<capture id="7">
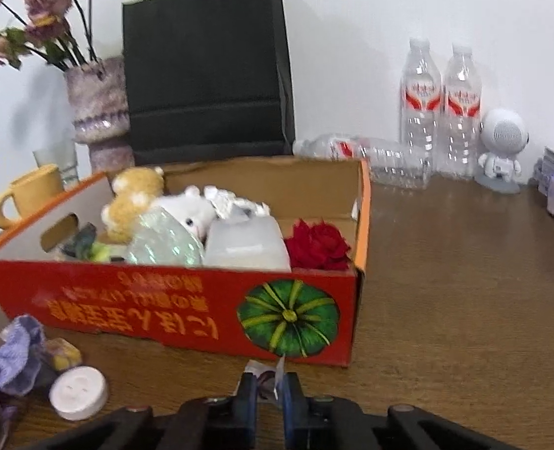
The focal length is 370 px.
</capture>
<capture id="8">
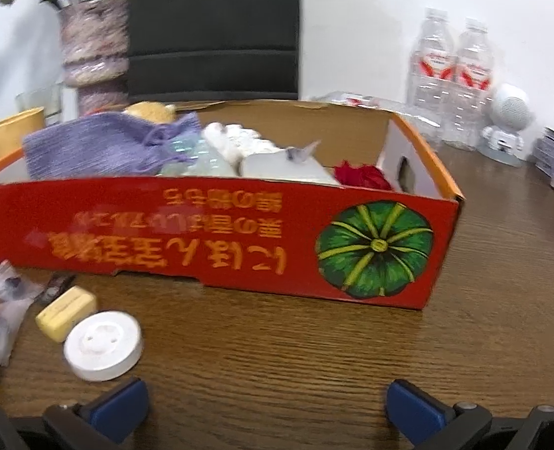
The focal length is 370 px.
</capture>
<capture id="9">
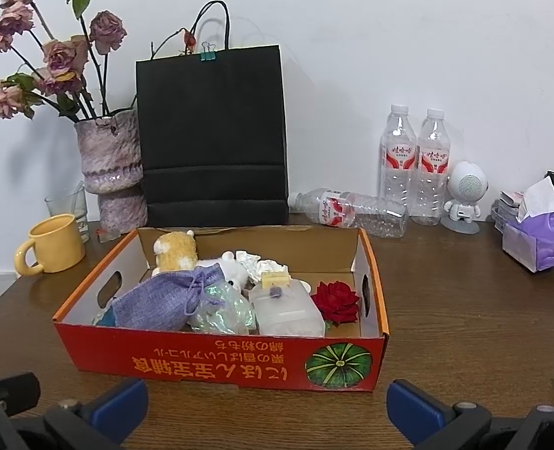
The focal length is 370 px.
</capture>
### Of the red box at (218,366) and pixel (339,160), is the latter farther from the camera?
Yes.

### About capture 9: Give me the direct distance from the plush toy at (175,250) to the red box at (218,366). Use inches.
Around 7 inches.

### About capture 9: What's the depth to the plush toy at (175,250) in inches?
Around 18 inches.

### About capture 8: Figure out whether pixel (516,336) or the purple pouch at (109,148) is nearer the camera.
Pixel (516,336).

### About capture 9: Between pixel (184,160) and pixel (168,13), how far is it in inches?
Around 12 inches.

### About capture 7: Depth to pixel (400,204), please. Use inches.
Around 18 inches.

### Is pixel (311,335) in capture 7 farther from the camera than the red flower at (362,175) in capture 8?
No.

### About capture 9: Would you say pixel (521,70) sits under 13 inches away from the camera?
No.

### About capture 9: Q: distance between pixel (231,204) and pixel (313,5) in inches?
Around 16 inches.

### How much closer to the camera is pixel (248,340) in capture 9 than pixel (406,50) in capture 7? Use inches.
9 inches.

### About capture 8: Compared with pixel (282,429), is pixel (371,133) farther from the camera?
Yes.

